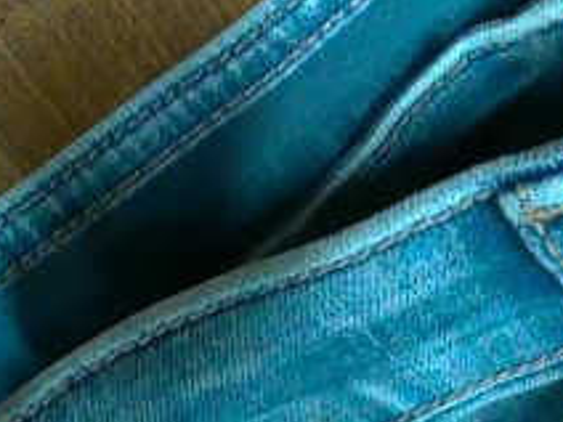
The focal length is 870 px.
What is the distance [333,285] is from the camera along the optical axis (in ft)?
0.347

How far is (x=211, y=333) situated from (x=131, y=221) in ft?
0.086

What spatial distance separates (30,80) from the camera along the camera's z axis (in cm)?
11.5

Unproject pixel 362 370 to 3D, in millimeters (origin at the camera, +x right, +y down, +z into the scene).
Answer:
(11, 20, 114)

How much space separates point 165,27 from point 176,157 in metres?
0.019

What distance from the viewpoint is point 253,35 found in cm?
11.9

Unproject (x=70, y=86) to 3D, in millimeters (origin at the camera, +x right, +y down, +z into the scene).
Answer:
(-28, -17, 117)

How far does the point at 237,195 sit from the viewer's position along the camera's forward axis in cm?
12.7

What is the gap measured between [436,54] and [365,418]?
52 millimetres

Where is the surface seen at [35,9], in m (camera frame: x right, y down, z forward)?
(-0.032, -0.026, 0.110)

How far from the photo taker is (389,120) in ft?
0.410

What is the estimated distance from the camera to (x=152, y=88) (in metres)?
0.119

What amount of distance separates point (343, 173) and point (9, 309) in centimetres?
5.2

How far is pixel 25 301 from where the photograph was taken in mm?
128

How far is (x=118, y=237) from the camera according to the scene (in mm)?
127

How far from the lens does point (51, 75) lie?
0.115 meters
